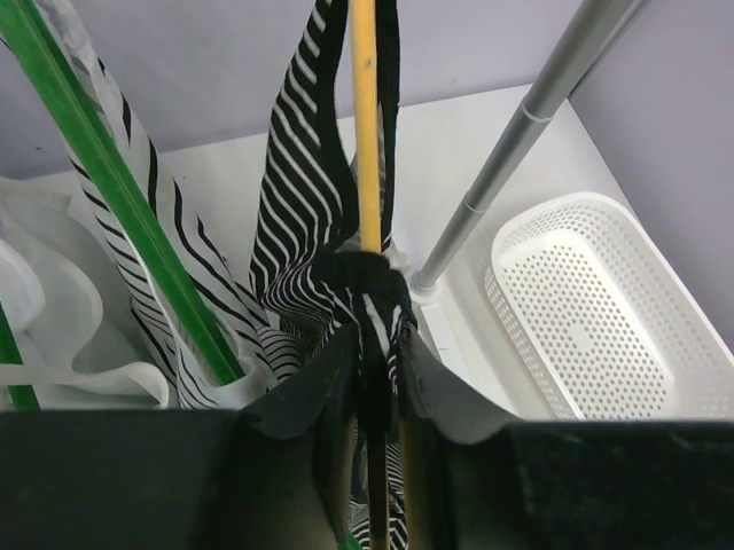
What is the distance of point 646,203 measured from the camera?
76.1 cm

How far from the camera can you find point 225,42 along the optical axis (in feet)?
1.708

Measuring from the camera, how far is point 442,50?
656 mm

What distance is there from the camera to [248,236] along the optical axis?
0.609 metres

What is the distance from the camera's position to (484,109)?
2.501 ft

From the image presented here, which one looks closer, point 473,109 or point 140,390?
point 140,390

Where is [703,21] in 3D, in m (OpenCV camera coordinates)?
(0.453, -0.349, 0.608)

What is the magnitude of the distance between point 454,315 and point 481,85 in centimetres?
41.6

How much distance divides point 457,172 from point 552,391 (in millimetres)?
353

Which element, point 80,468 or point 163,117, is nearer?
point 80,468

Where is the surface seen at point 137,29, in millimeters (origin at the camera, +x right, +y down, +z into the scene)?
(-250, -261, 469)

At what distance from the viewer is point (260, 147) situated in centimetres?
66.1

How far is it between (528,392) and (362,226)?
0.540 meters

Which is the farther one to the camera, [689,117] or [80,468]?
[689,117]

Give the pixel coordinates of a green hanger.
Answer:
(115,196)

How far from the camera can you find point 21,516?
3.0 centimetres

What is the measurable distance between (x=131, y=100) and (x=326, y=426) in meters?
0.604

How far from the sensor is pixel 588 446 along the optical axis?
3.2 centimetres
